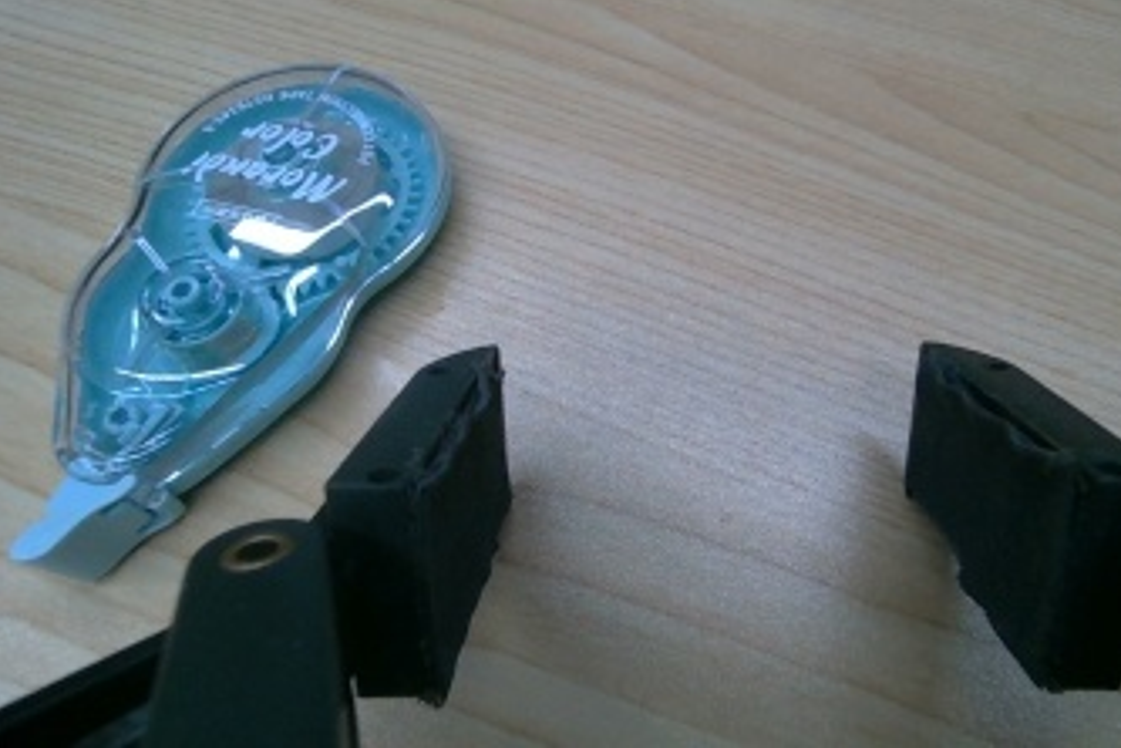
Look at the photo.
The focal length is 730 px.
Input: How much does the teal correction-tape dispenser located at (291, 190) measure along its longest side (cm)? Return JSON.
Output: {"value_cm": 8.1}
